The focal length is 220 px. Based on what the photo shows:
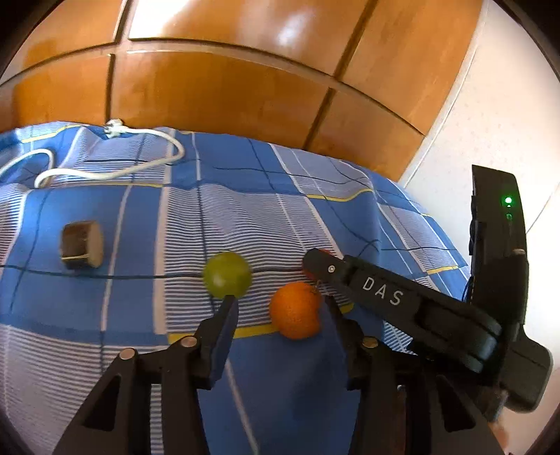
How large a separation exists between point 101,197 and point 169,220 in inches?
3.11

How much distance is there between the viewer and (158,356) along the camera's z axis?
6.9 cm

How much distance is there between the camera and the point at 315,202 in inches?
10.83

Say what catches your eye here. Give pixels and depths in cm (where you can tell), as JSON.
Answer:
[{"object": "white wall", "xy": [490, 123]}, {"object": "blue checked sheet", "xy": [140, 308], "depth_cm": 11.6}, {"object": "white cable", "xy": [116, 172]}, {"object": "short brown wooden cylinder", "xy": [82, 245]}, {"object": "round green fruit", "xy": [228, 275], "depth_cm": 13.1}, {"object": "orange", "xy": [296, 312], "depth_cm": 12.5}]

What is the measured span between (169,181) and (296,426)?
24.4 cm

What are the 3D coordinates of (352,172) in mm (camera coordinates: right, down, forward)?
(145, -138, 386)

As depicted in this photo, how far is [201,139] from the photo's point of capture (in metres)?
0.284

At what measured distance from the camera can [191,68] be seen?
229 mm

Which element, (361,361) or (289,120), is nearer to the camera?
(361,361)

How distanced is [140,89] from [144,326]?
34.2 cm

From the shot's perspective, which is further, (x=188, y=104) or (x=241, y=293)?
(x=188, y=104)

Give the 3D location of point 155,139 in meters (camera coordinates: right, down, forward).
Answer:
(-0.169, -0.143, 0.237)

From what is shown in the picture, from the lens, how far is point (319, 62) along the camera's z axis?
0.913 ft

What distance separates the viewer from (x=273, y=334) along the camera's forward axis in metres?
0.138

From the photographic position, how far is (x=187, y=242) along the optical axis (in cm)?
16.6

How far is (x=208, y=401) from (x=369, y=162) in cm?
58.5

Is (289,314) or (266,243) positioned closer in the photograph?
(289,314)

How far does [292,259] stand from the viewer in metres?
0.194
